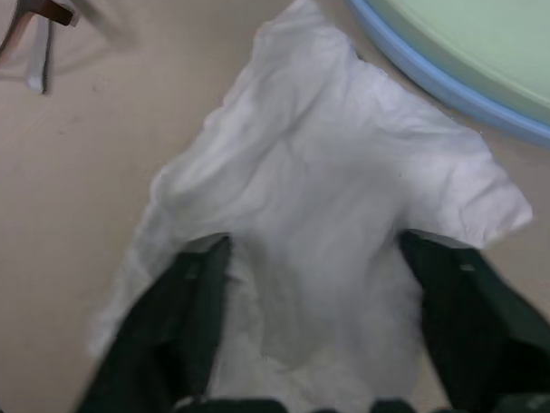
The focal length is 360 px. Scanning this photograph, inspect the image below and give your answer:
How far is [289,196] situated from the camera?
0.10m

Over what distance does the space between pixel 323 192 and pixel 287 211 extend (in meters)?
0.01

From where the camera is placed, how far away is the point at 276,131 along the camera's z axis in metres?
0.11

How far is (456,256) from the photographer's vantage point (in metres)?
0.08

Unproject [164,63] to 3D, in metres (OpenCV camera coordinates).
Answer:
(-0.039, -0.050, 0.123)

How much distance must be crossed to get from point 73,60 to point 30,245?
0.07 meters

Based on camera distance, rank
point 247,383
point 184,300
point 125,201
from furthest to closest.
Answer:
point 125,201
point 247,383
point 184,300

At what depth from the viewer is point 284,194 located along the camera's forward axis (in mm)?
103

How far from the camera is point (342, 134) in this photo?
0.11 metres

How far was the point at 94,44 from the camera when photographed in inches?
4.98

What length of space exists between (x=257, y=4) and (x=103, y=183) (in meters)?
0.08

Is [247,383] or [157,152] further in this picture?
[157,152]

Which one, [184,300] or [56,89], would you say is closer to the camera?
[184,300]

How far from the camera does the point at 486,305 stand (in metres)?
0.07

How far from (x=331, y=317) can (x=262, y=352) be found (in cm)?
2.0

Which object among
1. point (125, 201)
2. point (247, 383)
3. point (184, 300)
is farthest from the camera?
point (125, 201)

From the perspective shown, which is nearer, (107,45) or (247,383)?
(247,383)

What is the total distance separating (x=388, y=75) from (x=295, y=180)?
4.3 centimetres

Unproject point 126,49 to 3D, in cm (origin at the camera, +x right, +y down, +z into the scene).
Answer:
(-5.3, -5.6, 12.5)

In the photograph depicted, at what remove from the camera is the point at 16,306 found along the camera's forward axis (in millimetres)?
110

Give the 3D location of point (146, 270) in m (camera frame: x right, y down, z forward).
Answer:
(-0.036, 0.018, 0.100)

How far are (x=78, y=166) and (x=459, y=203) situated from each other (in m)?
0.12

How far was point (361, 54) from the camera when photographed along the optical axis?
4.29 inches
